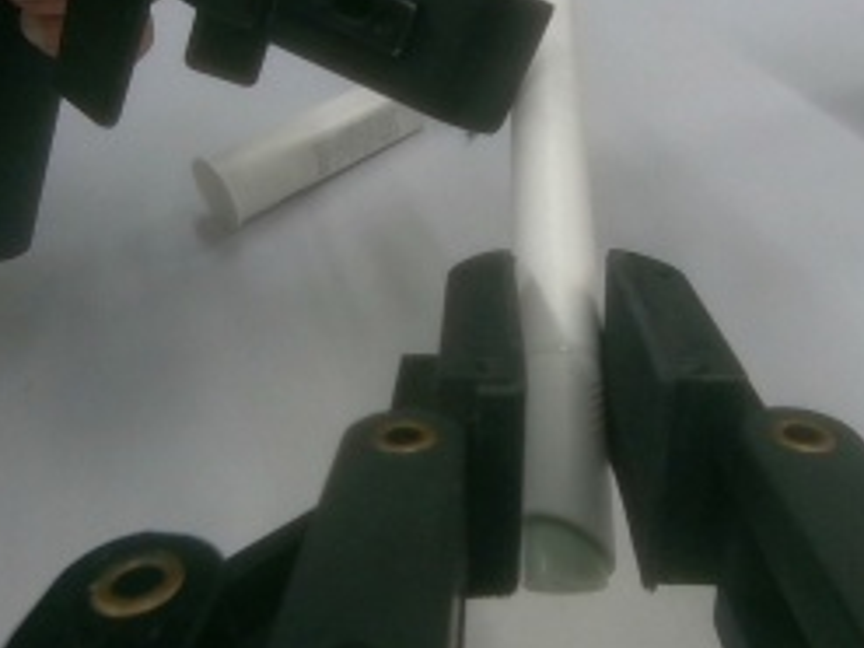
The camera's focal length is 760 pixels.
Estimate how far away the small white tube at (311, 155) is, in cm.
26.5
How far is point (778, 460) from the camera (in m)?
0.064
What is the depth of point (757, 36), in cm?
34.7
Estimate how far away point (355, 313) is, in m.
0.233
